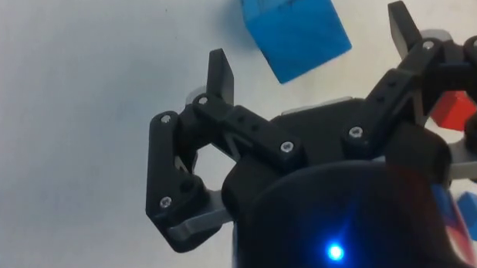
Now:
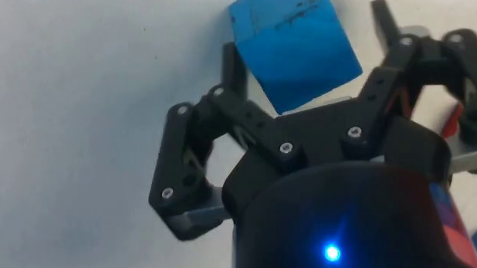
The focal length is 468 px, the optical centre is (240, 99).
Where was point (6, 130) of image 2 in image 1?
[46, 97]
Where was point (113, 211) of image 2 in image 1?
[136, 171]
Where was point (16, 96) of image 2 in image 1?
[56, 68]
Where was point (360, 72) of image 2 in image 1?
[350, 47]
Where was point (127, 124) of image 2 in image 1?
[150, 94]
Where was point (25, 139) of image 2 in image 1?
[62, 106]
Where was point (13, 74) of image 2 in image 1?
[54, 49]
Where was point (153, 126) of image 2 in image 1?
[172, 96]
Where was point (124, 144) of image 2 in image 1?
[147, 111]
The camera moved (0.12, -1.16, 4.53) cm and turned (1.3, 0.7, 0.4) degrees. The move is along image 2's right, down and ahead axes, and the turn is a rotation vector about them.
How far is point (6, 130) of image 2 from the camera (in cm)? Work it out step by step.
Match in image 1: (46, 97)
Lens distortion: small
Without the rotation = (46, 97) rotated by (-1.3, -0.7, -0.4) degrees = (39, 109)
Parallax in x = 39 - 6 = 33 px
Pixels from centre = 39 - 240 = -201 px
Depth = (focal length × move right - pixels from centre × move ahead) / parallax = (468 × 0.12 - (-201) × 4.53) / 33 = (56.16 - (-910.53)) / 33 = 966.69 / 33 = 29.3 cm
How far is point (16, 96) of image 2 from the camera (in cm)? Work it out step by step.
Match in image 1: (56, 68)
Lens distortion: small
Without the rotation = (56, 68) rotated by (-1.3, -0.7, -0.4) degrees = (49, 80)
Parallax in x = 49 - 16 = 33 px
Pixels from centre = 49 - 240 = -191 px
Depth = (focal length × move right - pixels from centre × move ahead) / parallax = (468 × 0.12 - (-191) × 4.53) / 33 = (56.16 - (-865.23)) / 33 = 921.39 / 33 = 27.9 cm
